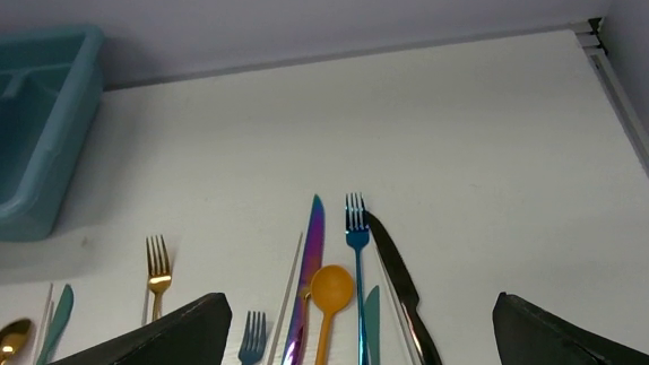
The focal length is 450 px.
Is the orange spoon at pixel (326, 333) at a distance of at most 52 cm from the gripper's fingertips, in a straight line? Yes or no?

Yes.

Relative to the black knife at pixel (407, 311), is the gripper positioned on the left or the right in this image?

left

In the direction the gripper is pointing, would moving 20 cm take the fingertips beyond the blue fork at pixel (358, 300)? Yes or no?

Yes.

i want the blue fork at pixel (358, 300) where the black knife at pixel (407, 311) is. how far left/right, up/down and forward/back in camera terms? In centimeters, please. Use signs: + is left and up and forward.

(-4.5, -0.9, -1.1)

